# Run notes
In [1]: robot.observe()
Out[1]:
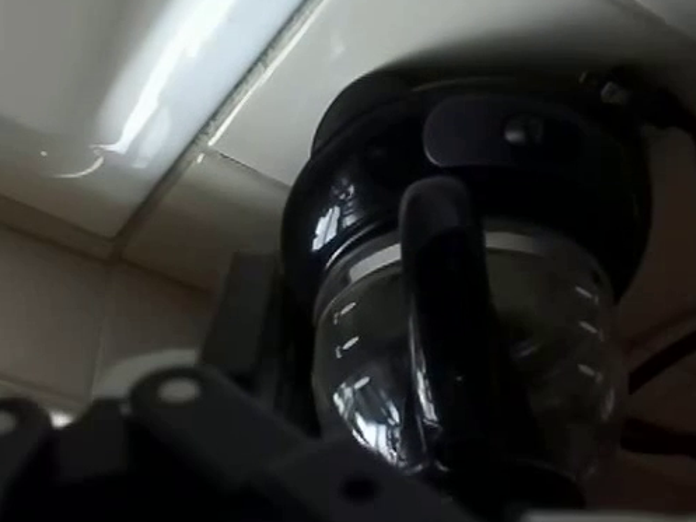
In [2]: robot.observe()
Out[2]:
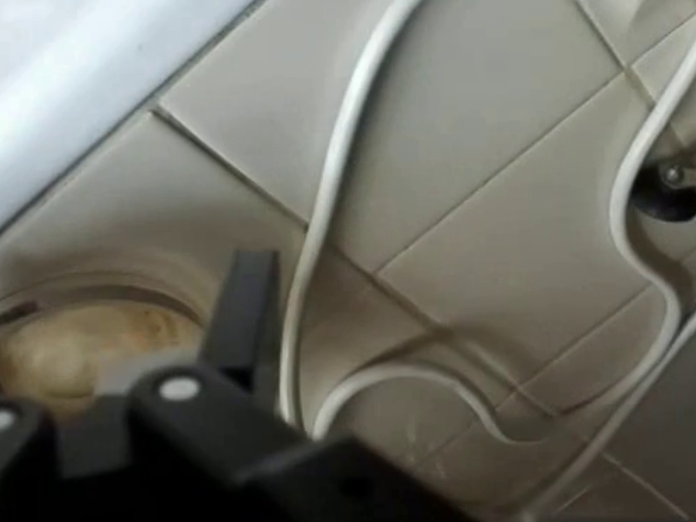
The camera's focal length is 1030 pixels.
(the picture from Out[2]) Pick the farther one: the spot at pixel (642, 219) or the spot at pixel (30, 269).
the spot at pixel (642, 219)

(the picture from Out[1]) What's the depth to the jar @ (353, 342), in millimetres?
~368 millimetres

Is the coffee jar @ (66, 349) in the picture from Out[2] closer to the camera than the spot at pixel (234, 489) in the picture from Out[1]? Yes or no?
no

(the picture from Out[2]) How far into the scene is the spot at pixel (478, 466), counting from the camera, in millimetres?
~631 millimetres

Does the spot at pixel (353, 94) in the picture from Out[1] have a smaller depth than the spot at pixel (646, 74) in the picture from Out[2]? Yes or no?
yes

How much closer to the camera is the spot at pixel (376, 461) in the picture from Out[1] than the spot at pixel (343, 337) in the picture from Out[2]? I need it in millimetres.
411 millimetres

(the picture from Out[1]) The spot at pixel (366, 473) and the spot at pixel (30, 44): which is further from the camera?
the spot at pixel (30, 44)

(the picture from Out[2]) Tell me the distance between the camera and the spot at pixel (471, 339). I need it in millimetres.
~548 millimetres

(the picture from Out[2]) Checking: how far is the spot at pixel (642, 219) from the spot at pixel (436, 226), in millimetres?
~121 millimetres

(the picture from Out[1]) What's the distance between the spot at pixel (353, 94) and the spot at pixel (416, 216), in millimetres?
~97 millimetres

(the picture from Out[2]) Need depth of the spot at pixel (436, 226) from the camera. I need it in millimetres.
~482 millimetres

